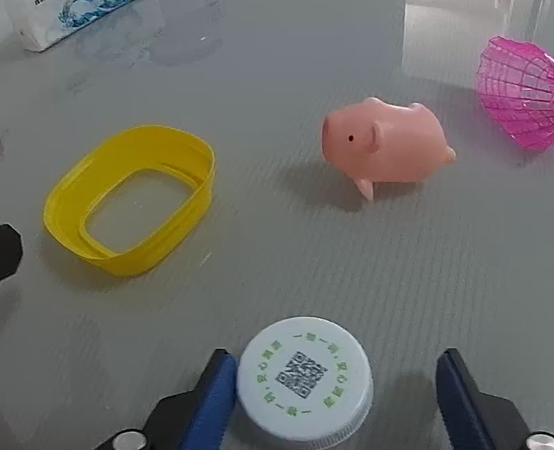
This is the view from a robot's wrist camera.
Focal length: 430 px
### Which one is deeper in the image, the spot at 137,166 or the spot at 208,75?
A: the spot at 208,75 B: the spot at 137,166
A

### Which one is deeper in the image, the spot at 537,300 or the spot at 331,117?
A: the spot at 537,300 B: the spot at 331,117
B

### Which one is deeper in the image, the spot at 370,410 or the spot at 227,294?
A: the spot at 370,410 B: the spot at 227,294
B

